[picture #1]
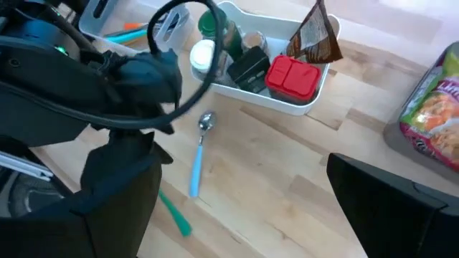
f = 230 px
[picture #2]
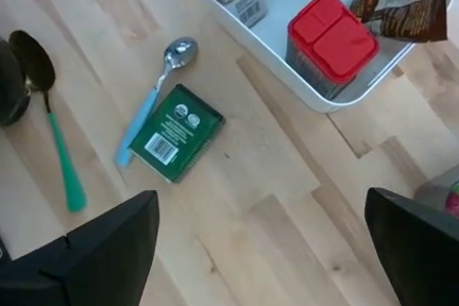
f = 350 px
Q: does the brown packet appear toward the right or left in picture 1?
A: right
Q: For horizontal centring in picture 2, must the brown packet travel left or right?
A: left
